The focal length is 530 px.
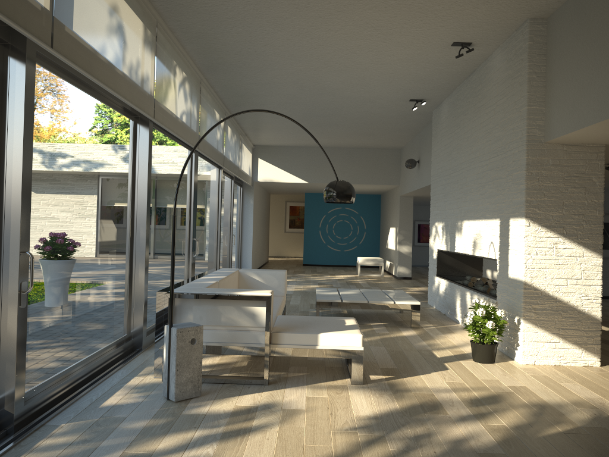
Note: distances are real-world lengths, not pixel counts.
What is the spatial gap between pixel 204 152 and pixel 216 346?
3676 mm

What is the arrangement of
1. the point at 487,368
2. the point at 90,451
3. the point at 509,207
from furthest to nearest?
the point at 509,207, the point at 487,368, the point at 90,451

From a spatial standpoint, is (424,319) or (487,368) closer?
(487,368)

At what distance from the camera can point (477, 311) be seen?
4.56 m

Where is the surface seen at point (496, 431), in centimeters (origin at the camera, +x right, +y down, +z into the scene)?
(111, 121, 305)

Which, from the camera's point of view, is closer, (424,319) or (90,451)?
(90,451)

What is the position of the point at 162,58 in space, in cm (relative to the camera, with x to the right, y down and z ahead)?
(-135, -155, 501)

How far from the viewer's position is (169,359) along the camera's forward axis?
11.2 ft

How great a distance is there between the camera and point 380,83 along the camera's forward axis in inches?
271

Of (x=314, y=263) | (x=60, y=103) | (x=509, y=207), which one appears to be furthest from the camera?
(x=314, y=263)

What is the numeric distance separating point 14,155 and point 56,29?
0.75 m

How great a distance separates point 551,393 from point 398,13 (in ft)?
10.9

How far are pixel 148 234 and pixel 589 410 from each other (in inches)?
147

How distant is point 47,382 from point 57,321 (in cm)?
38

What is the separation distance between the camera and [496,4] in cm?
440

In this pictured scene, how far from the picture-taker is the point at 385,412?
130 inches

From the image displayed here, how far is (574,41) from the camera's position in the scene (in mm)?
4140

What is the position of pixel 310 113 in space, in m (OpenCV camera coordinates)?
(0.09, -1.80, 8.83)

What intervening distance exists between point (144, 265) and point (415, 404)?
104 inches

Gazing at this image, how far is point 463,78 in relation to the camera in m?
6.53

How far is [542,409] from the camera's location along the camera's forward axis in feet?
11.4

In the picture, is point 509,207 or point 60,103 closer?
point 60,103

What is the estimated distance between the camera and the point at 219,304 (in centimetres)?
390
